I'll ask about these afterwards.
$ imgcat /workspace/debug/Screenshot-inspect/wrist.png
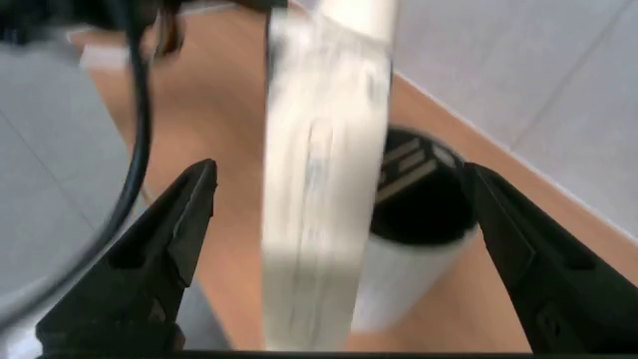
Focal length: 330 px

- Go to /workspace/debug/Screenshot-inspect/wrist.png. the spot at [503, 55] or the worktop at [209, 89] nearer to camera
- The spot at [503, 55].
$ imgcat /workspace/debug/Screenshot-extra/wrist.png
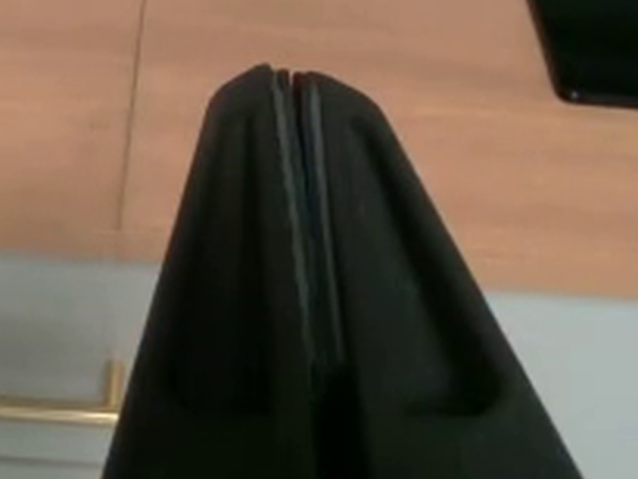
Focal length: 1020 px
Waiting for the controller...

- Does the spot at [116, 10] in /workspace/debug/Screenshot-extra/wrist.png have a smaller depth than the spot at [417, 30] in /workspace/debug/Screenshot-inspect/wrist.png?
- Yes.
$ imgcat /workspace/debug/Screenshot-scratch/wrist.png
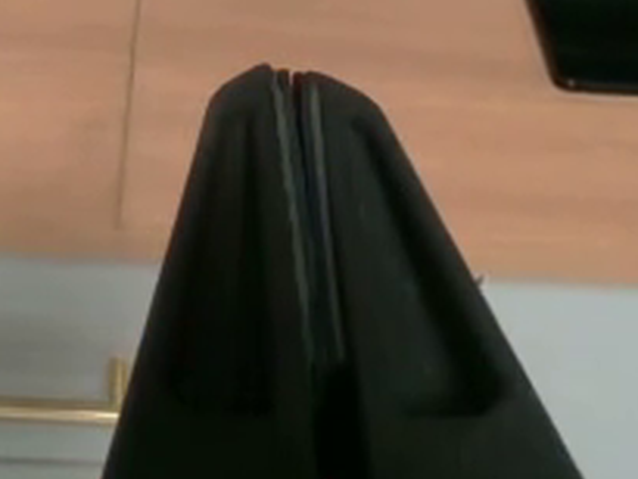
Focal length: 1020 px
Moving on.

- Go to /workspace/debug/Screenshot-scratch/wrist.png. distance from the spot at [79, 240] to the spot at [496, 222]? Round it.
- About 15 centimeters.
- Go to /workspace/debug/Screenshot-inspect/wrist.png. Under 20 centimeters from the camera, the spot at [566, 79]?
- No.
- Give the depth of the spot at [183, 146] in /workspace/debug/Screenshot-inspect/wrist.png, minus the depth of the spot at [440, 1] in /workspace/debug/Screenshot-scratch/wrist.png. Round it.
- 9 centimeters.
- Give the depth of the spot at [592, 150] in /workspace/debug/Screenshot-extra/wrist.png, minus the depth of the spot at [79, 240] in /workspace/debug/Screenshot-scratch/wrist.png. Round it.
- 7 centimeters.
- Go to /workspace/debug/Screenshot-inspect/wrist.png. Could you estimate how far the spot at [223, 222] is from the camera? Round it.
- About 46 centimeters.
